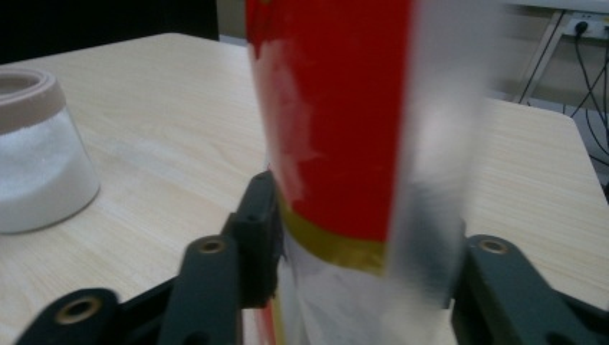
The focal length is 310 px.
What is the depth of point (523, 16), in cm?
112.6
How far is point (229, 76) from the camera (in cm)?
49.0
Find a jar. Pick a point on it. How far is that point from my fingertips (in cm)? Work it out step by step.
Where the fingertips would meet: pixel (328, 196), depth: about 11.2 cm
Jar: pixel (35, 166), depth: about 20.0 cm
Ahead = object depth - fingertip depth = 20.0 - 11.2 = 8.8 cm
Right of the fingertips: about -18.3 cm
Down from the fingertips: about -1.3 cm
Straight-line distance = sqrt(ahead^2 + right^2 + down^2) = sqrt(8.8^2 + (-18.3)^2 + (-1.3)^2) = 20.3 cm
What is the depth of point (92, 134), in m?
0.34
